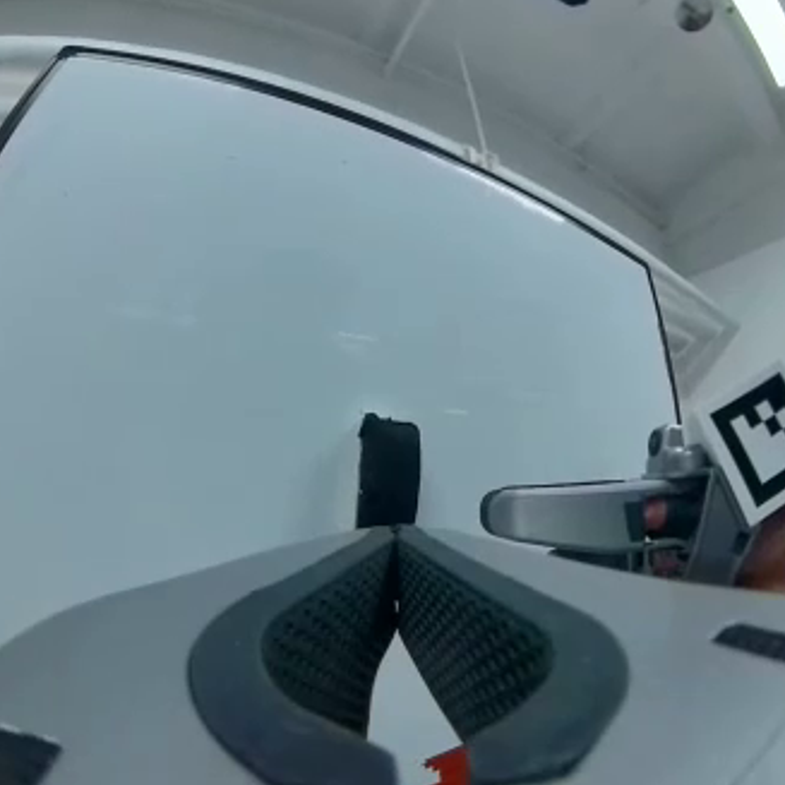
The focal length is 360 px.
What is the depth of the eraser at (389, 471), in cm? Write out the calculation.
Actual size ~ 5.6 cm
Opposite edges: (359, 470), (419, 472)
Apparent size = sqrt((419 - 359)**2 + (472 - 470)**2) = 60 px
Depth = focal length * actual size / apparent size = 360 * 5.6 / 60 = 33.6 cm
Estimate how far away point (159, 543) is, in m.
0.239
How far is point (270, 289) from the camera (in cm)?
34.0
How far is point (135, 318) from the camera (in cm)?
27.2
